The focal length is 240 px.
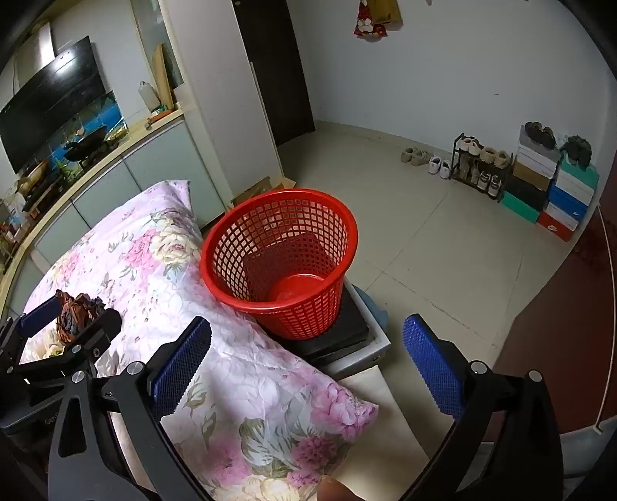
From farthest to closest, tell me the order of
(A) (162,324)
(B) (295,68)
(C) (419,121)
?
(B) (295,68), (C) (419,121), (A) (162,324)

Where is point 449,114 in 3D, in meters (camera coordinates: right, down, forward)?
(1.012, -0.983, 1.240)

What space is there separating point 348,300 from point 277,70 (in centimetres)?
218.4

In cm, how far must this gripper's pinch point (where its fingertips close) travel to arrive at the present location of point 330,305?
19.0

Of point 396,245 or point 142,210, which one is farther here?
point 396,245

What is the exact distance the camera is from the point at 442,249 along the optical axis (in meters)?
1.02

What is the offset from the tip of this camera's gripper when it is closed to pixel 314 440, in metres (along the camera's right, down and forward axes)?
(0.006, 0.109, 0.013)

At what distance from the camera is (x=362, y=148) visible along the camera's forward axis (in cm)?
180.4

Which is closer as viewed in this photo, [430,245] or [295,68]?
[430,245]

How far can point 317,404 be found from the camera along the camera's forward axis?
17.3 centimetres

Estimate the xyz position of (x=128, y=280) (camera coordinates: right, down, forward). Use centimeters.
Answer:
(-26.0, 4.0, 27.5)

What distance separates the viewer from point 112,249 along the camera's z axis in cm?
34.4

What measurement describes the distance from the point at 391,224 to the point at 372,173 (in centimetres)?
52.7

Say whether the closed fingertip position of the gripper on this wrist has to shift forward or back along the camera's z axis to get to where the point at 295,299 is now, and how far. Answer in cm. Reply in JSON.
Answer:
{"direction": "forward", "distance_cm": 10.2}

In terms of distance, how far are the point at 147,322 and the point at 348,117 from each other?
2.27 metres

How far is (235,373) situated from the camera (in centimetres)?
17.9

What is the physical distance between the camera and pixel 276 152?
118.9cm

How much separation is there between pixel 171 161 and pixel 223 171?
339mm

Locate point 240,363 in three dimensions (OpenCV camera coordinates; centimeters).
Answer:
(-5.8, 9.8, 18.9)

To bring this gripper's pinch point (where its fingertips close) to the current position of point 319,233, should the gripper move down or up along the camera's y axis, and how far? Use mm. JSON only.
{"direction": "up", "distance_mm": 68}

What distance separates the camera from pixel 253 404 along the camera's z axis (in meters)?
0.16

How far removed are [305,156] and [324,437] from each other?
198.0 cm

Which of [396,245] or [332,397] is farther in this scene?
[396,245]

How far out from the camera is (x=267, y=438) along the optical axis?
137 millimetres

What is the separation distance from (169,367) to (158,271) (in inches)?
9.75

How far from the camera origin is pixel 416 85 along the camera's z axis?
1262 millimetres

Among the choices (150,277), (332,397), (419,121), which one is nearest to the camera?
(332,397)
